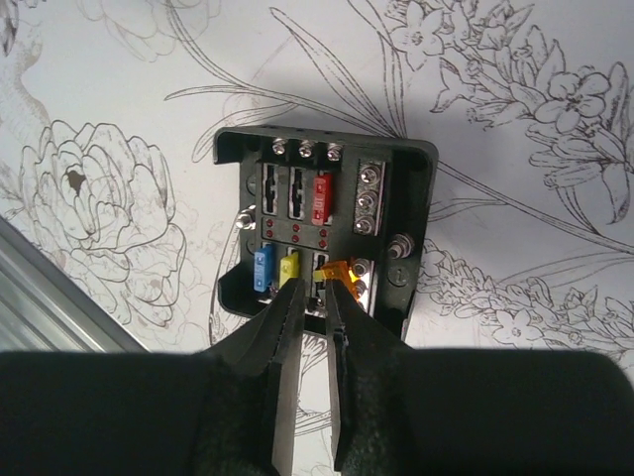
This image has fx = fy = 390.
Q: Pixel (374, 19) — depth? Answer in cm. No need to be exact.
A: 15 cm
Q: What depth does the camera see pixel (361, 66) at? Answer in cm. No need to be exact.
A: 16 cm
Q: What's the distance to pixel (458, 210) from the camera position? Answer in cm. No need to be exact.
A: 17 cm
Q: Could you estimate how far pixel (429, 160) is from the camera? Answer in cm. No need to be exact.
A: 14 cm
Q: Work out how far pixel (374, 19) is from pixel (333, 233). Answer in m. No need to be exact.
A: 0.09 m
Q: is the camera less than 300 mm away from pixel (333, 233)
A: yes
